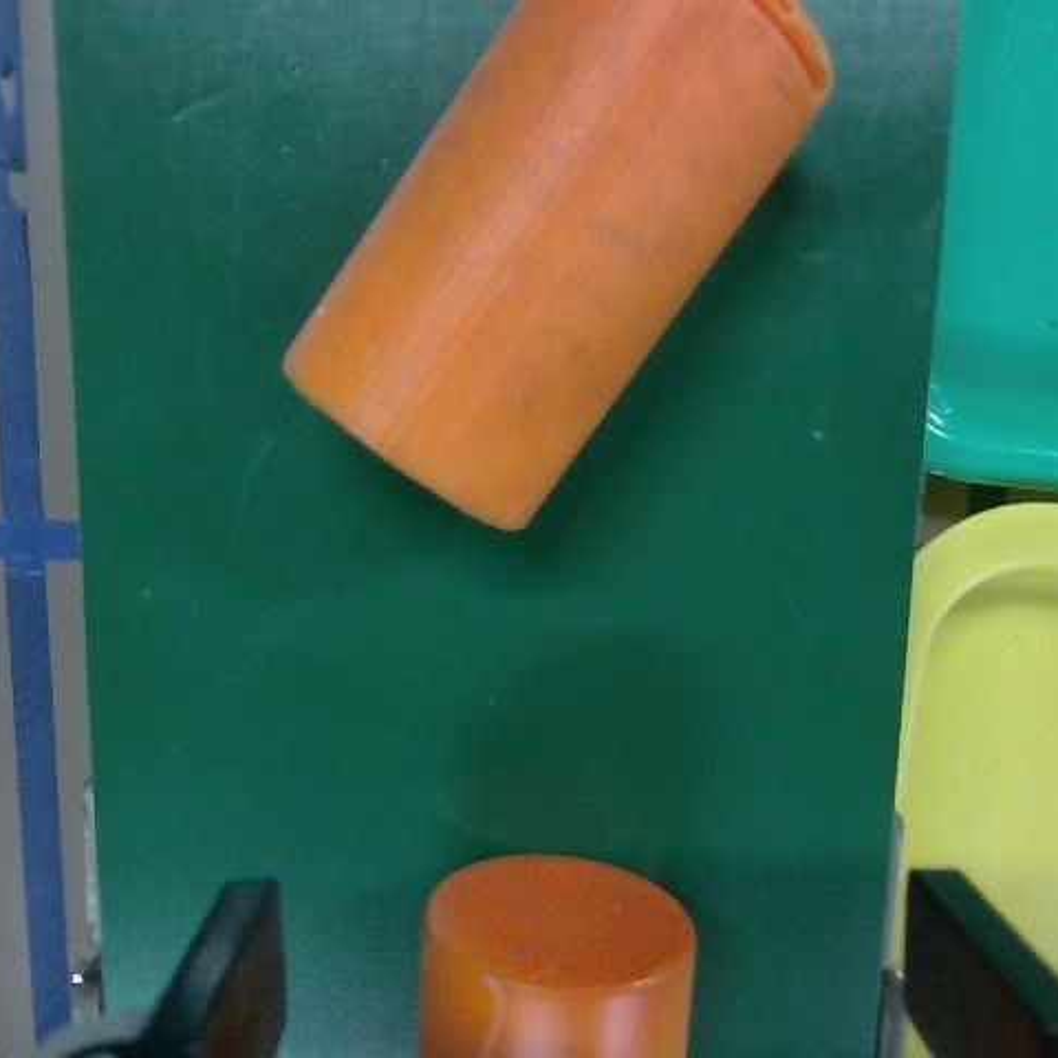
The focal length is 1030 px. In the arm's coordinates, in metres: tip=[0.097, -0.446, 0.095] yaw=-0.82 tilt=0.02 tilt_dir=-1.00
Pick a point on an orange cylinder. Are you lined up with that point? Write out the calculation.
Orange cylinder: pixel (618, 131)
Where the gripper would land: (571, 820)
Offset right in the image ≈ 0.005 m
Offset up in the image ≈ 0.112 m
Image right, in the arm's axes = (cos(yaw), sin(yaw)) = (cos(-0.82), sin(-0.82)) = (0.682, -0.731)
Image up, in the arm's axes = (-sin(yaw), cos(yaw)) = (0.731, 0.682)
Move = offset right × image right + offset up × image up = 0.005 × (0.682, -0.731) + 0.112 × (0.731, 0.682) = (0.085, 0.073) m
Target = tip + move = (0.097, -0.446) + (0.085, 0.073) = (0.182, -0.373) m
Distance to move = √(0.085² + 0.073²) = 0.112 m
Lined up (within 0.02 m)? 0.112 ≥ 0.02, so no
